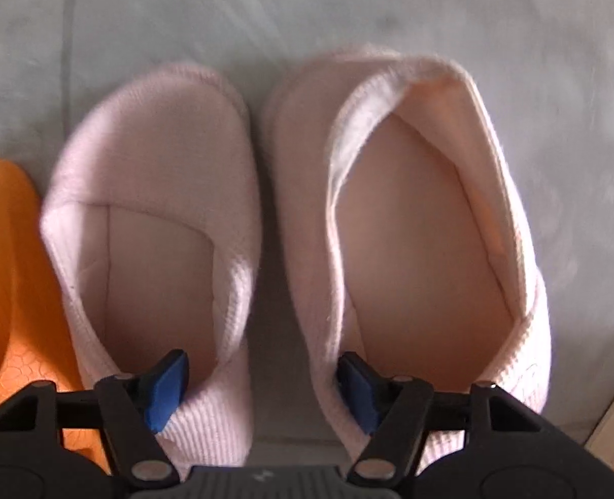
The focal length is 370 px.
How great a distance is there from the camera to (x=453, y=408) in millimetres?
80

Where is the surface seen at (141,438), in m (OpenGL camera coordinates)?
(-0.030, -0.035, -0.060)

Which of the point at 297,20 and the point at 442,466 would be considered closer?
the point at 442,466

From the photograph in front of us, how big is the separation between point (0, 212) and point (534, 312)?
274mm

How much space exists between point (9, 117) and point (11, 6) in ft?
0.277

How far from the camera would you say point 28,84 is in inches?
6.38

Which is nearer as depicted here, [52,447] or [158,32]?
[52,447]

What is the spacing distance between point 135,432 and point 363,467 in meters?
0.042

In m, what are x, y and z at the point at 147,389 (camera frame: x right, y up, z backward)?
(-0.040, -0.036, -0.087)

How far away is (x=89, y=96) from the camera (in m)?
0.158

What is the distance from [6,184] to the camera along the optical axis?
0.177 meters

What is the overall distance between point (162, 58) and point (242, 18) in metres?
0.040

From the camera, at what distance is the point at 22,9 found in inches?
6.10

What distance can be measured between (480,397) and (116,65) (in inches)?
7.63

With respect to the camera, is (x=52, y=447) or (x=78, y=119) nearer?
(x=52, y=447)

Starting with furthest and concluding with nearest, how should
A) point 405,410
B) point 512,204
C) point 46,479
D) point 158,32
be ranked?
point 158,32
point 512,204
point 405,410
point 46,479

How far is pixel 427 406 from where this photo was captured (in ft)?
0.254

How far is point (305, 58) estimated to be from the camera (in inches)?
5.58

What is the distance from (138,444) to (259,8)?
0.160 metres

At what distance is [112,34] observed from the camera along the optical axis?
0.491 ft

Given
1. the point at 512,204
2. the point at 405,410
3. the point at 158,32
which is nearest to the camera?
the point at 405,410

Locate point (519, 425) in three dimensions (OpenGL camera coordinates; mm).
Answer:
(49, -38, -69)

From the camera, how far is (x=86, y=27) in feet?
0.495
